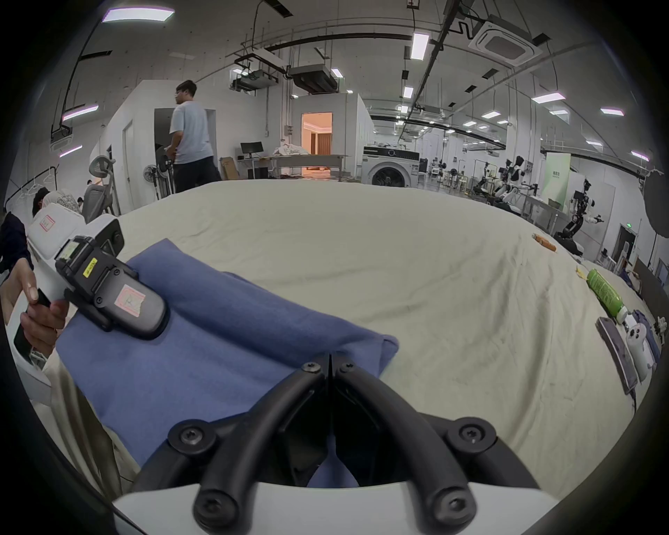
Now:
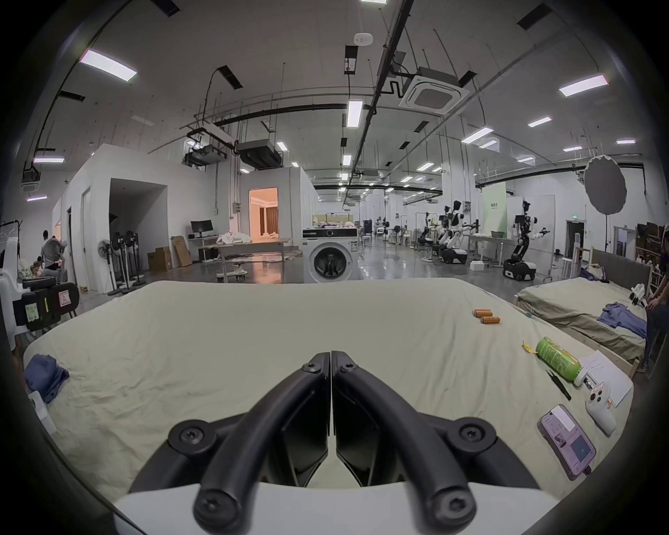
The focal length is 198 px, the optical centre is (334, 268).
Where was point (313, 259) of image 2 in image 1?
[371, 177]
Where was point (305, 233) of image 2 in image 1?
[366, 150]
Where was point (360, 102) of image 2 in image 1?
[426, 36]
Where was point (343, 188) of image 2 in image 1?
[401, 122]
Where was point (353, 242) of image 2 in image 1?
[413, 166]
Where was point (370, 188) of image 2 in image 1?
[430, 126]
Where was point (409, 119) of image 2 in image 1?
[478, 64]
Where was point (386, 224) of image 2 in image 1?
[442, 165]
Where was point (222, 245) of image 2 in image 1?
[278, 157]
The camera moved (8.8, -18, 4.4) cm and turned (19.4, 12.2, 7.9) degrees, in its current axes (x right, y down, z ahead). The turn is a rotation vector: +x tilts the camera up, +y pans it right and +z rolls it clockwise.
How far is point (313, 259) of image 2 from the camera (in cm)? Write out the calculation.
Match in image 1: (371, 177)
Lens distortion: too large to triangulate
Depth ≈ 211.4 cm
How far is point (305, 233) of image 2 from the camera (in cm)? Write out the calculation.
Match in image 1: (366, 150)
Lens distortion: too large to triangulate
Depth ≈ 206.3 cm
